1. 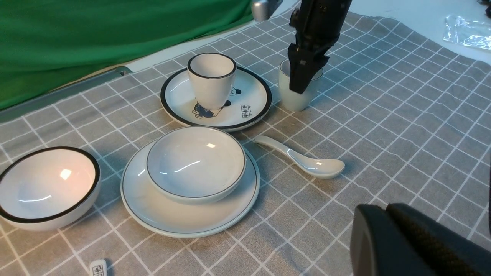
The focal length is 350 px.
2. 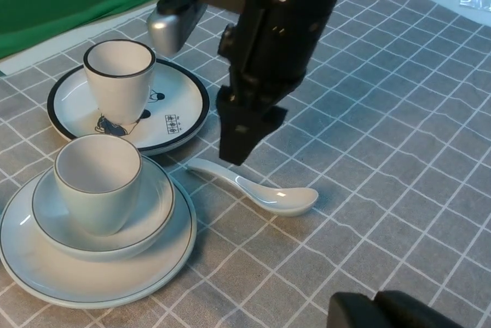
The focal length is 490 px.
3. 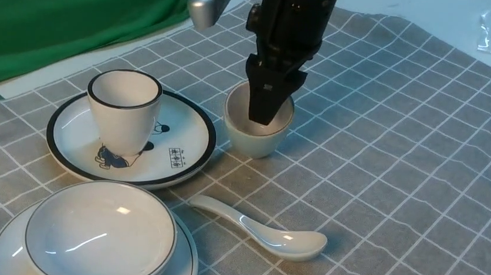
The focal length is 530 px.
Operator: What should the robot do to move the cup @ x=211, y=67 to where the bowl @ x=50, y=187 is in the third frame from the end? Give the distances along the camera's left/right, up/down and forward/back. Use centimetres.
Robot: left by 18.3 cm, then down by 17.7 cm, then back by 14.3 cm
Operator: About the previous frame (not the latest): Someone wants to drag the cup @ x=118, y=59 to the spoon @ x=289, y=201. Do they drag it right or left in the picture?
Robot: right
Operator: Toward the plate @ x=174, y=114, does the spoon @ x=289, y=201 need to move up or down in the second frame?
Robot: up
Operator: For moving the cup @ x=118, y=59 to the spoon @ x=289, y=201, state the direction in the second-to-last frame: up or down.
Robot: down
